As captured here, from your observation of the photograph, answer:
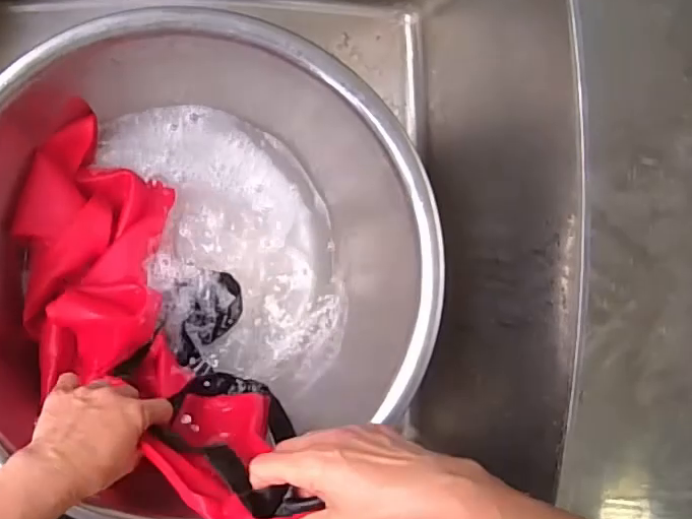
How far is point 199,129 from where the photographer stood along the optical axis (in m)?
0.577

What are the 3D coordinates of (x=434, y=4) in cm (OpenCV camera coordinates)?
(10.1, -26.6, 61.7)

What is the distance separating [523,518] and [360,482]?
9.5 cm

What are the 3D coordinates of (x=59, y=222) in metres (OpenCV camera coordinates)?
(-0.255, -0.034, 0.518)

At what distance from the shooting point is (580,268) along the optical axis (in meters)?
0.426

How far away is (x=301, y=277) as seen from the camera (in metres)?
0.616

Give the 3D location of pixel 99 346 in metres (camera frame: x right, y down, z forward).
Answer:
(-0.213, 0.077, 0.511)

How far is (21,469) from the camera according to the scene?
0.326 meters

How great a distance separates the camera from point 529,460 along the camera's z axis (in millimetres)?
479

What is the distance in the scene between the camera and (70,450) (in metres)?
0.353

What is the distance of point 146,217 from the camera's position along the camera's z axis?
560 mm

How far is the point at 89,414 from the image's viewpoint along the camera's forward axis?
0.382 metres

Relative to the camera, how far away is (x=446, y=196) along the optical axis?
639 millimetres
